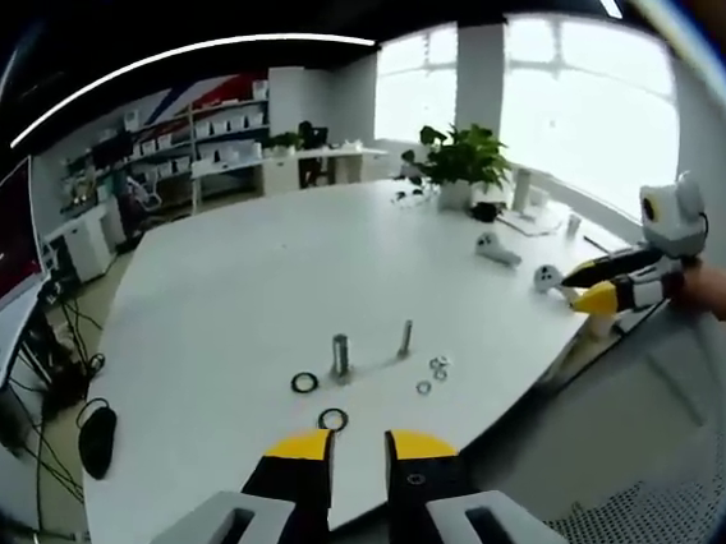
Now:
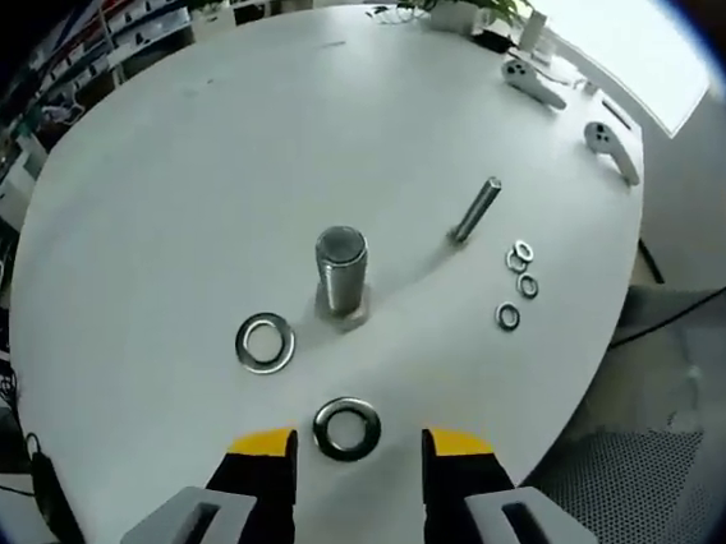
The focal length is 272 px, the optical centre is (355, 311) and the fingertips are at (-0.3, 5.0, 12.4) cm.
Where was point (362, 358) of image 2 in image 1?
[346, 395]
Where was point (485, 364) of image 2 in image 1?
[407, 407]
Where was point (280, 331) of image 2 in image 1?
[313, 380]
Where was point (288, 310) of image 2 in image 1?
[317, 373]
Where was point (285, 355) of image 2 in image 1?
[313, 389]
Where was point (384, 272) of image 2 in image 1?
[362, 365]
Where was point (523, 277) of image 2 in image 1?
[439, 371]
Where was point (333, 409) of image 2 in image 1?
[329, 411]
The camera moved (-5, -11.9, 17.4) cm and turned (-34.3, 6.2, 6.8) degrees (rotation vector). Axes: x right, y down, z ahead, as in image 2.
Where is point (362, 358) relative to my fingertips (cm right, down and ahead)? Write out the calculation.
Same point in image 1: (346, 395)
Lens distortion: small
Without the rotation = (346, 395) rotated by (34.3, -6.2, -6.8) degrees = (316, 230)
Disparity in y = 230 - 358 = -128 px
Pixels from centre = 230 - 311 = -81 px
Depth = (focal length · move down - pixels from centre · move ahead) / disparity = (272 · (-11.9) - (-81) · 17.4) / (-128) = (-3236.8 - (-1409.4)) / (-128) = -1827.4 / (-128) = 14.3 cm
Right of the camera = (x - centre x) · depth / focal length = (362 - 355) · 14.3 / 272 = 0.4 cm
Down from the camera = (y - centre y) · depth / focal length = (358 - 311) · 14.3 / 272 = 2.5 cm
From the fingertips = (right, down, depth) - fingertips = (0.4, 2.5, 14.3) - (-0.3, 5.0, 12.4) = (0.7, -2.5, 1.9) cm
Would closing now pinch that exact spot? no
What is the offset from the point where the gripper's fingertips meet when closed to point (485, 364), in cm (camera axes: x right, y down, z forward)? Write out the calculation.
Same point in image 1: (407, 407)
Lens distortion: small
Without the rotation = (407, 407) rotated by (34.3, -6.2, -6.8) degrees = (376, 234)
Disparity in y = 234 - 364 = -130 px
Pixels from centre = 234 - 311 = -77 px
Depth = (focal length · move down - pixels from centre · move ahead) / disparity = (272 · (-11.9) - (-77) · 17.4) / (-130) = (-3236.8 - (-1339.8)) / (-130) = -1897 / (-130) = 14.6 cm
Right of the camera ≈ 7.7 cm
Down from the camera ≈ 3.1 cm
From the fingertips = (right, down, depth) - fingertips = (7.7, 3.1, 14.6) - (-0.3, 5.0, 12.4) = (8.0, -1.9, 2.2) cm
Would closing now pinch that exact spot? no
